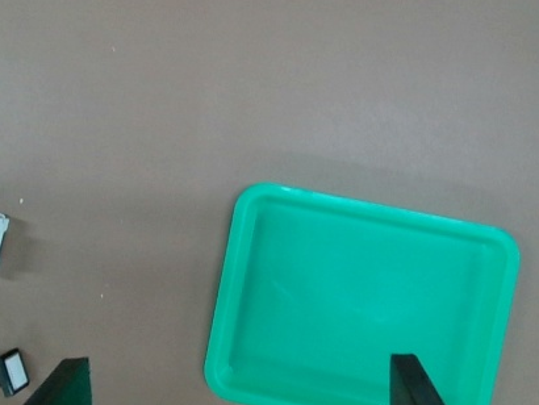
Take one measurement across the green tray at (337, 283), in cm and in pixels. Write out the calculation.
True size ≈ 33.2 cm
Edge pixels: (220, 288), (501, 343)
Apparent size = √((501 - 220)² + (343 - 288)²) = 286 px
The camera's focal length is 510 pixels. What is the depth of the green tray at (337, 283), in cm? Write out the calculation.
Distance from the camera = focal length × true size / apparent size = 510 × 33.2 / 286 = 59.2 cm
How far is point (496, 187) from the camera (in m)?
0.601
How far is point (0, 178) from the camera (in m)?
0.644
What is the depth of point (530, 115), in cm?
59.7
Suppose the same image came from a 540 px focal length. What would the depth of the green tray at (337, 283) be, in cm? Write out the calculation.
Distance from the camera = focal length × true size / apparent size = 540 × 33.2 / 286 = 62.7 cm
